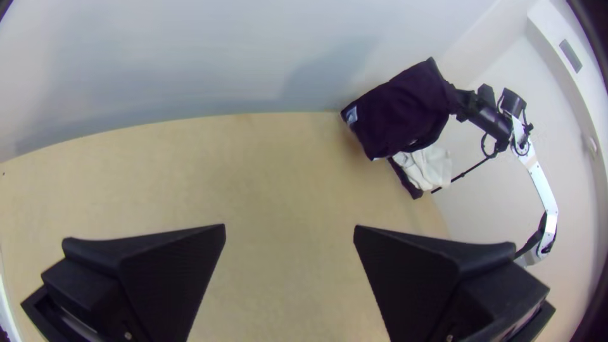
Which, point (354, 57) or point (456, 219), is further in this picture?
point (456, 219)

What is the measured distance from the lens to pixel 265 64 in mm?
506

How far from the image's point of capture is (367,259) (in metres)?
0.093

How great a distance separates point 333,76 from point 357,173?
34.4 cm

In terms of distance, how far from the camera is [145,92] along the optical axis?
0.399 meters

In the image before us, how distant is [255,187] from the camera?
388 mm

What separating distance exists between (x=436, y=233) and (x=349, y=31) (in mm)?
698

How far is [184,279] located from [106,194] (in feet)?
1.012

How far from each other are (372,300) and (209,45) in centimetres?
63.6

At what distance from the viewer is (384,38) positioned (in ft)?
1.818

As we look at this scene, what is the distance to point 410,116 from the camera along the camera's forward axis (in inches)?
15.42

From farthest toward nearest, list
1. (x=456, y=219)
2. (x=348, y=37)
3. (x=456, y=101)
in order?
(x=456, y=219) → (x=348, y=37) → (x=456, y=101)

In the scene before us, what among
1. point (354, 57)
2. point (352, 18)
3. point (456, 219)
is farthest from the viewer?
point (456, 219)

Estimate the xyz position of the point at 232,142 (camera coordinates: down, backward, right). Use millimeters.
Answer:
(-63, -410, -108)

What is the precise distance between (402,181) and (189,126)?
0.611 m

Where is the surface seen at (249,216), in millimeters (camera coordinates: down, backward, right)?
(68, -355, -66)

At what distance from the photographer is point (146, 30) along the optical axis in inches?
10.69

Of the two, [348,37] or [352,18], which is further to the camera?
[348,37]

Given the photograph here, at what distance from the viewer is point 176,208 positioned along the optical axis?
0.995 ft

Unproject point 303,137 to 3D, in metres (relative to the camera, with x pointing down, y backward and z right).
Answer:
(-0.088, -0.507, 0.034)

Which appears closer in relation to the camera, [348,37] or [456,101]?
[456,101]

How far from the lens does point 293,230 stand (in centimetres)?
38.1

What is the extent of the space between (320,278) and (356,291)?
0.092 meters
